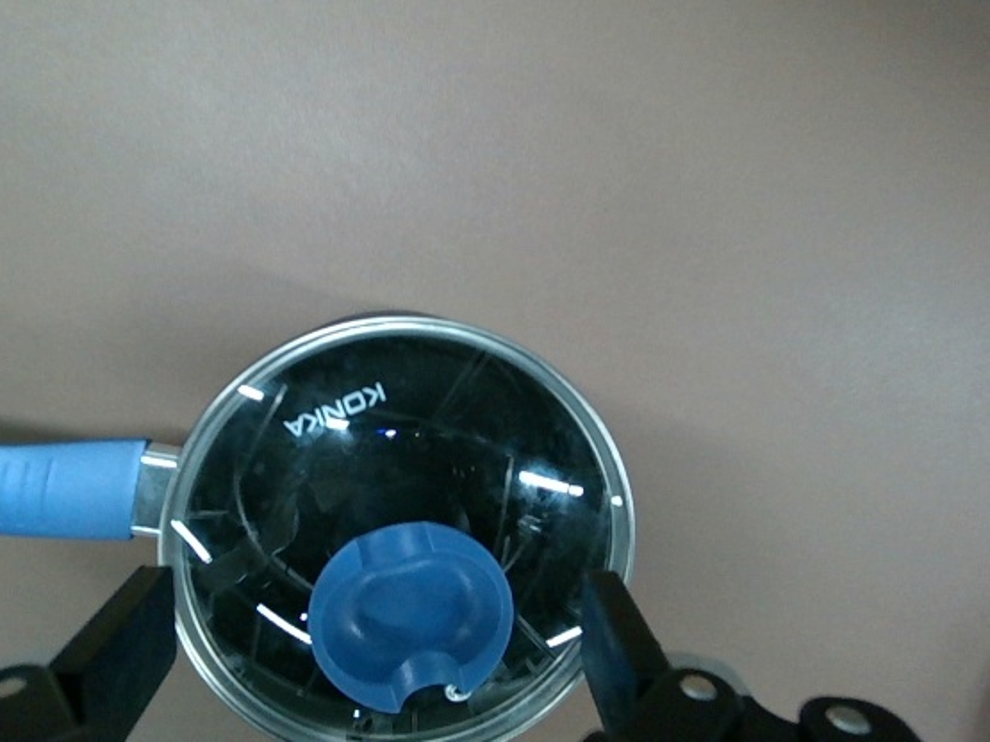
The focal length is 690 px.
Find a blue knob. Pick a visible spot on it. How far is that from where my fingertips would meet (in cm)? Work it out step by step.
Where the fingertips would meet: at (381, 583), depth ≈ 16.4 cm
Blue knob: at (412, 614), depth ≈ 20.4 cm
Ahead = object depth - fingertip depth = 20.4 - 16.4 = 4.0 cm
Right of the fingertips ≈ 0.7 cm
Down from the fingertips ≈ 2.4 cm
Total distance = √(ahead² + right² + down²) = √(4.0² + 0.7² + 2.4²) = 4.7 cm
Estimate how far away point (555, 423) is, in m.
0.258
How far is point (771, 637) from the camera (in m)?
0.360
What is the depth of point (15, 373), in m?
0.317
